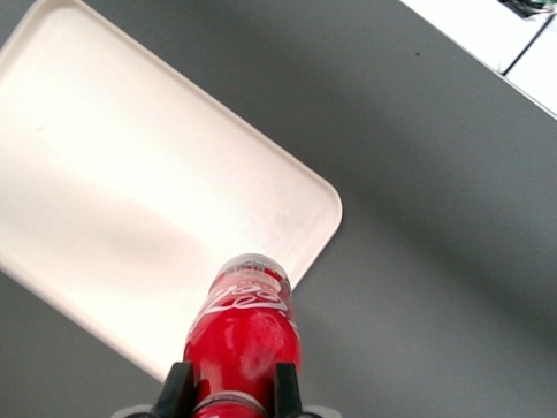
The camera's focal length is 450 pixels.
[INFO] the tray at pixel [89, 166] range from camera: 465 mm
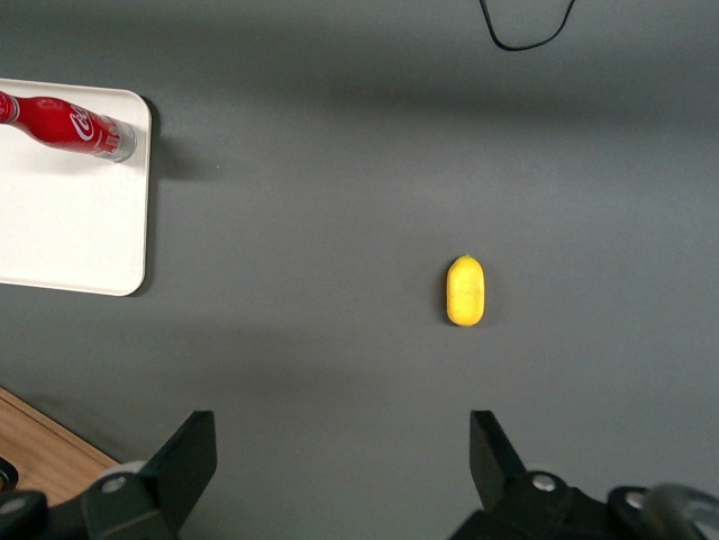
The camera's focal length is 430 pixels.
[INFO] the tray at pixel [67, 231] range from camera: 580 mm
